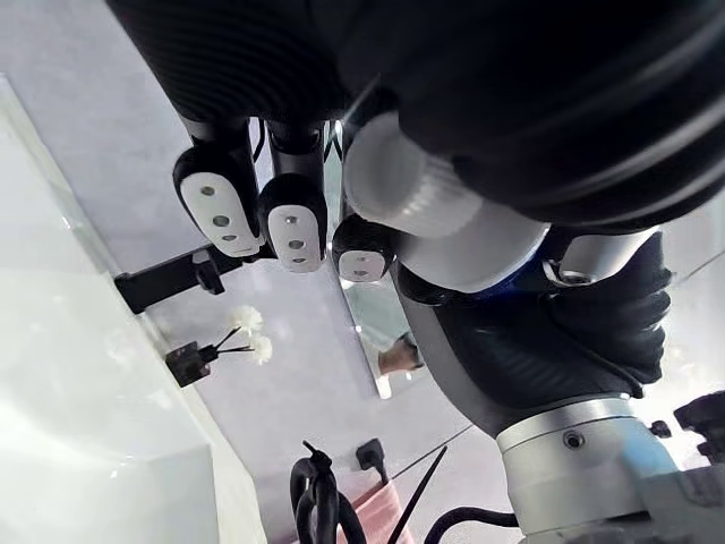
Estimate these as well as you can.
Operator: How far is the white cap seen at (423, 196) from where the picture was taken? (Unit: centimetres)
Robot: 7.4 cm
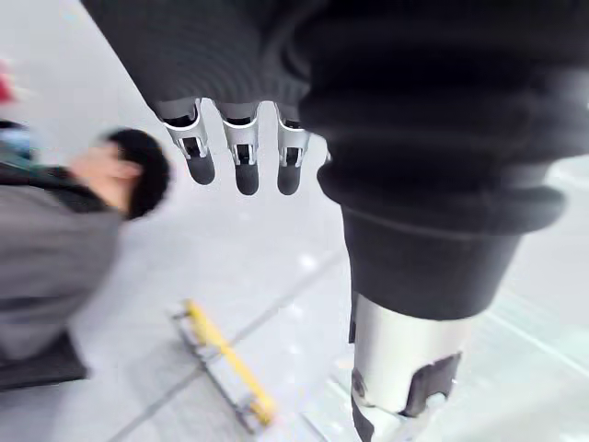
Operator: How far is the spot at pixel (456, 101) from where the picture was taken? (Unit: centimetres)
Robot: 6.5 cm
